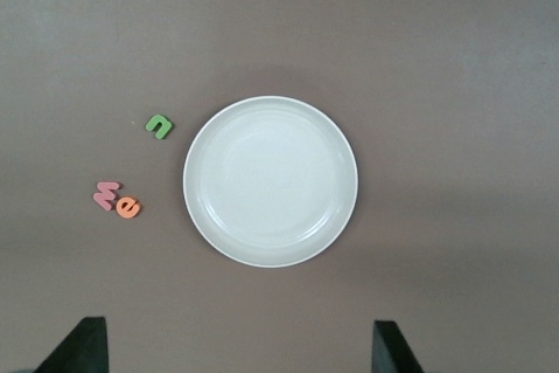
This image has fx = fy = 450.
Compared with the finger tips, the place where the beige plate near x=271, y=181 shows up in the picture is higher.
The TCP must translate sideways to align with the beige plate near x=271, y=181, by 0.012 meters to the right.
